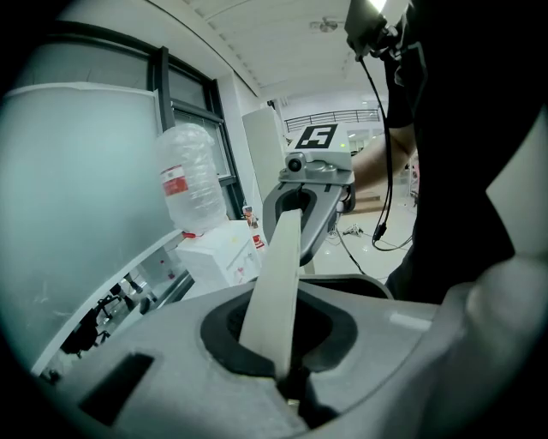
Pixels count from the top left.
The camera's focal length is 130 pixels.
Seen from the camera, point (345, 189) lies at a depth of 150 mm.
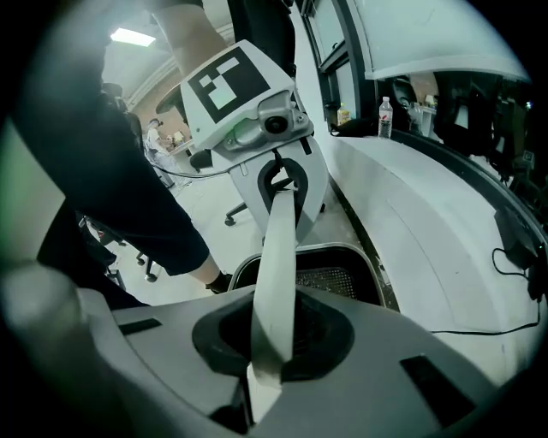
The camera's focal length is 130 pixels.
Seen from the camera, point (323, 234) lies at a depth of 659 mm.
